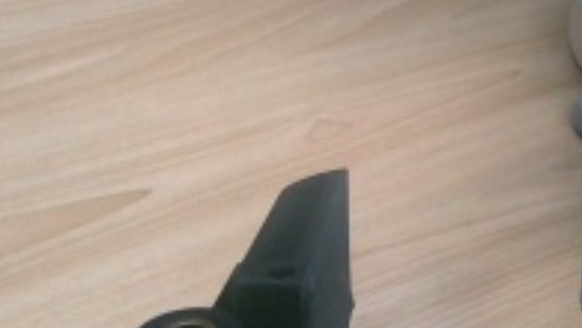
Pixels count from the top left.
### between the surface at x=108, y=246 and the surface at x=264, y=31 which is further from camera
surface at x=264, y=31

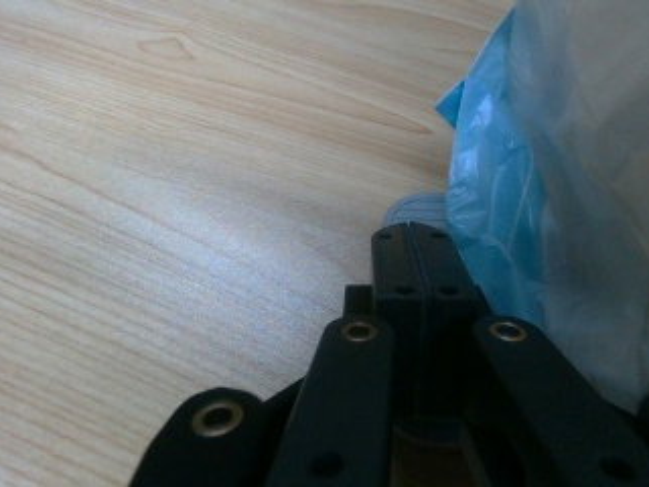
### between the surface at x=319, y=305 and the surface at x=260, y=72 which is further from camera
surface at x=260, y=72

